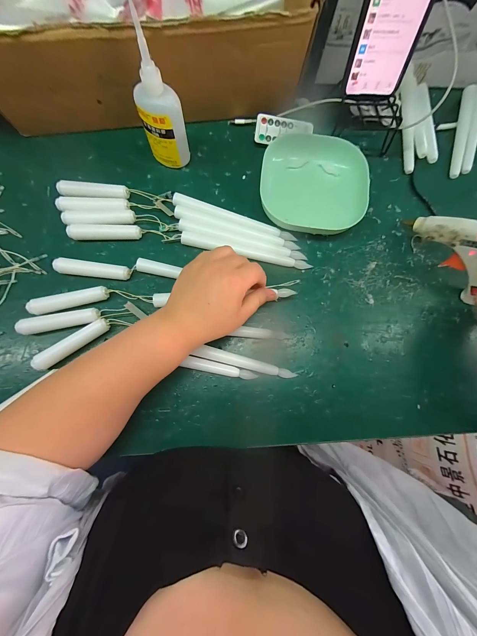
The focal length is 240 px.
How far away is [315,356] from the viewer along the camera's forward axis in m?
0.305

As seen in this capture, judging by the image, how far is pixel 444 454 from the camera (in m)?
0.535

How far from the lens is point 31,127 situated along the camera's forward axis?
351mm

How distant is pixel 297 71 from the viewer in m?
0.325

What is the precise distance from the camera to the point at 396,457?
0.659 m

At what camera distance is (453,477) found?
53.0 cm

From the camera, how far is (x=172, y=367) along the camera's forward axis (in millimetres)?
248

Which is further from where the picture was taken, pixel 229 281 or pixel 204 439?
pixel 204 439

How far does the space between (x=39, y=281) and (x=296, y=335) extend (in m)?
0.343

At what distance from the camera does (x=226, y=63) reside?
0.990ft

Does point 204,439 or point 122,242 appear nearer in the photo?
point 204,439

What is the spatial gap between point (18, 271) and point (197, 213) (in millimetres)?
247

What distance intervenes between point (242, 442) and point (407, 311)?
0.273 metres

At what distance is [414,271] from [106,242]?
1.403ft

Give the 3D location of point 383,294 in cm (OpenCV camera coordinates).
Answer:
(19.5, -3.2, 32.5)

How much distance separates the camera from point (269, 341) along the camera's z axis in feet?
1.005

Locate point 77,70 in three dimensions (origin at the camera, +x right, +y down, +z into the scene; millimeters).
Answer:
(-199, -307, 298)

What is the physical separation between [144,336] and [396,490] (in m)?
0.375

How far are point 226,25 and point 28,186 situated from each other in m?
0.325

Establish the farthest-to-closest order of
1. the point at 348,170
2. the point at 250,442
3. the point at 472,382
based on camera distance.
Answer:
the point at 348,170 → the point at 472,382 → the point at 250,442

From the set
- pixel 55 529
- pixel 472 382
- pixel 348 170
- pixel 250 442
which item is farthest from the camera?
pixel 348 170

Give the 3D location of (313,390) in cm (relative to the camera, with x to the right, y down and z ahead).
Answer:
(9.3, 9.0, 29.8)
